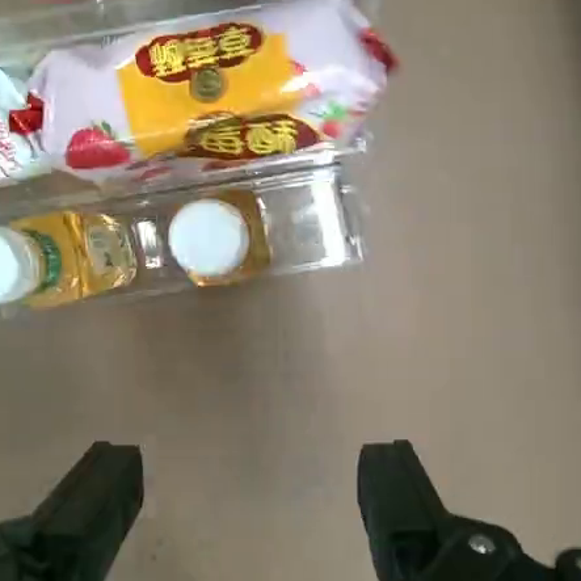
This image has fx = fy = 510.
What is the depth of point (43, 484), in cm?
44.2
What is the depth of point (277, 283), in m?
0.424
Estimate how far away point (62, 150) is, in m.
0.236
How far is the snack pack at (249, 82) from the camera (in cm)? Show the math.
Physical size ~ 18.0 cm
Endpoints: (20, 133), (390, 52)
Size in pixels = sqrt((390 - 20)**2 + (133 - 52)**2) = 379 px
Distance = focal length * physical size / size in pixels = 510 * 18.0 / 379 = 24.2 cm
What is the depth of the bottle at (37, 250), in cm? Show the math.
Physical size ~ 5.6 cm
Endpoints: (31, 218), (49, 305)
Size in pixels = sqrt((49 - 31)**2 + (305 - 218)**2) = 89 px
Distance = focal length * physical size / size in pixels = 510 * 5.6 / 89 = 32.1 cm
